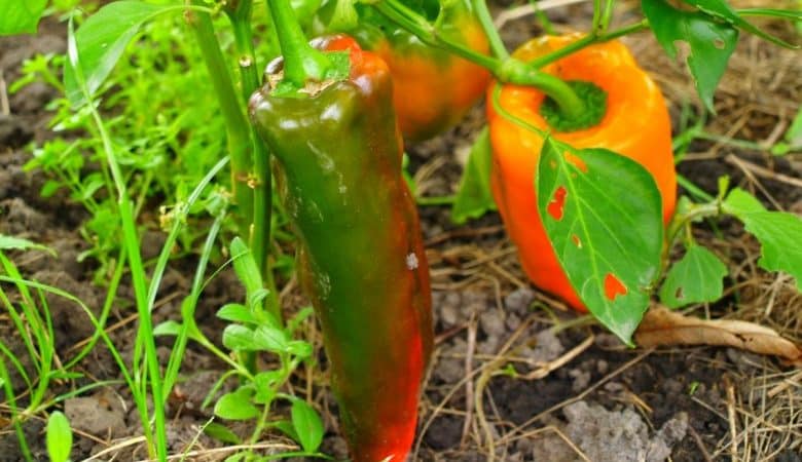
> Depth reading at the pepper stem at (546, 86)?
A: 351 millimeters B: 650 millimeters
B
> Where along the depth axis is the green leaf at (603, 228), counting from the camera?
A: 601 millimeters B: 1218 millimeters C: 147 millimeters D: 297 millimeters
A
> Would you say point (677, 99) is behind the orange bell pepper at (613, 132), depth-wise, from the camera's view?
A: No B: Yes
B
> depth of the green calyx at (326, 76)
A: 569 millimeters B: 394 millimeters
A
